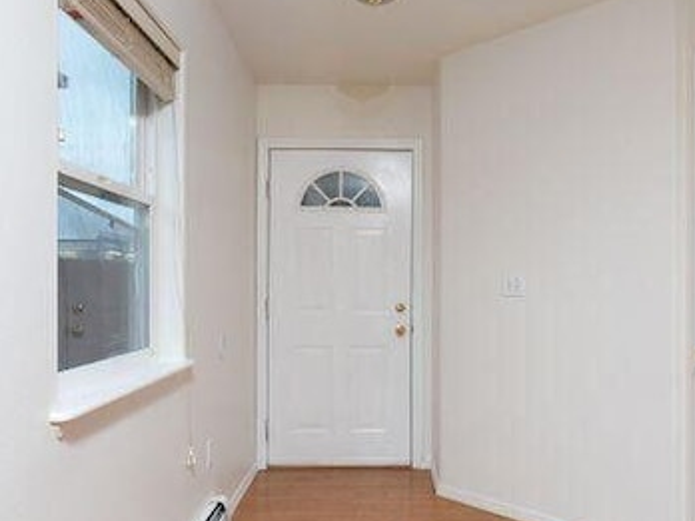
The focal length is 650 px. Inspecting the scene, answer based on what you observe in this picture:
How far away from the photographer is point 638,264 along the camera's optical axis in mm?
2525

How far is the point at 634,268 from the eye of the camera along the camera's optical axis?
2.54m

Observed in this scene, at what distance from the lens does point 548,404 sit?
2.83 m

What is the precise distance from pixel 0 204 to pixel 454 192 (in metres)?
2.39

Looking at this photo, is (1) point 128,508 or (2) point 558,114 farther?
(2) point 558,114

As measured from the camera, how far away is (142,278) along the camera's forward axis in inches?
90.0

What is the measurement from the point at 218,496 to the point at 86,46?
1875 millimetres

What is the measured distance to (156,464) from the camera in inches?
81.3

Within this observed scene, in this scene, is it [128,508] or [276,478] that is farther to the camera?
[276,478]

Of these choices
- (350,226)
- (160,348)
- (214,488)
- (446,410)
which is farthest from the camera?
(350,226)

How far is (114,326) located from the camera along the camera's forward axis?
209 cm

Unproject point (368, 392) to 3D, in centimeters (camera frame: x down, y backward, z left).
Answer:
(81, -392, -14)

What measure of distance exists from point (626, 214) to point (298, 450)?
239 centimetres

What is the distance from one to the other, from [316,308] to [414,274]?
63cm

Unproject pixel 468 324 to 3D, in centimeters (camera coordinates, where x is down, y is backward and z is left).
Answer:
(33, -322, -62)

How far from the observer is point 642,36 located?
2.55m

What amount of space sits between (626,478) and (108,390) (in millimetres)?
2005

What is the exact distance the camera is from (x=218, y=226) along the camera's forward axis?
2.96 meters

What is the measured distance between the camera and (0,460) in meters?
1.21

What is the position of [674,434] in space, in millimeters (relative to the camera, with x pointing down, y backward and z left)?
(674, -2377, -1266)

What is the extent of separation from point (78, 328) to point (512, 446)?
2017 mm

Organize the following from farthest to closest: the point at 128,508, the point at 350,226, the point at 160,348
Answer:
the point at 350,226 > the point at 160,348 > the point at 128,508
